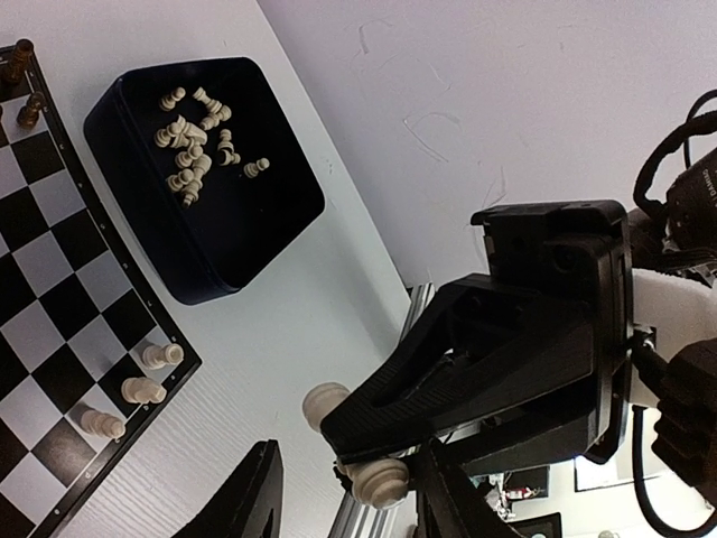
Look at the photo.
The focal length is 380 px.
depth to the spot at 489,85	49.1 cm
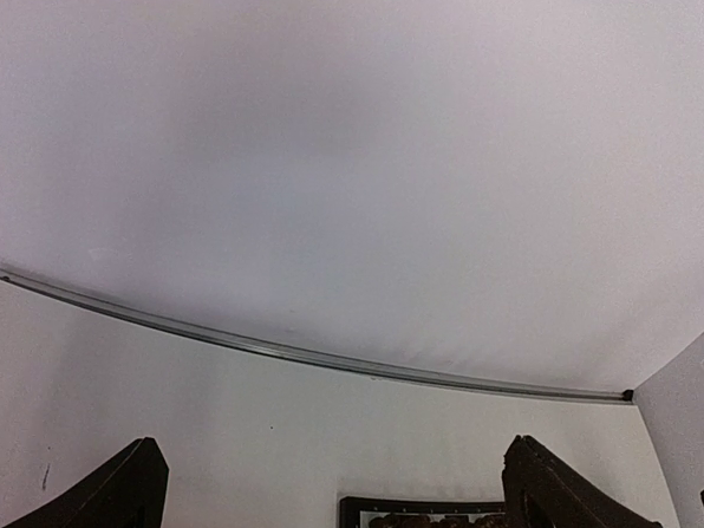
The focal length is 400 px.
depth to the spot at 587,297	46.1 cm
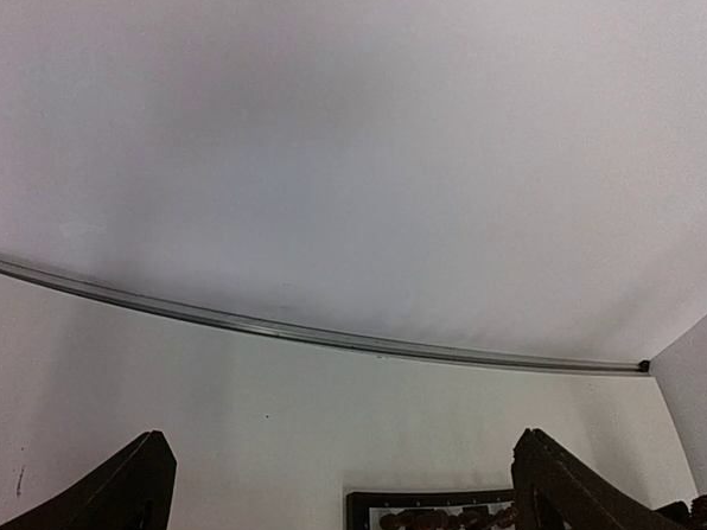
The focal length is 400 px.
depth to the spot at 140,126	25.1 cm
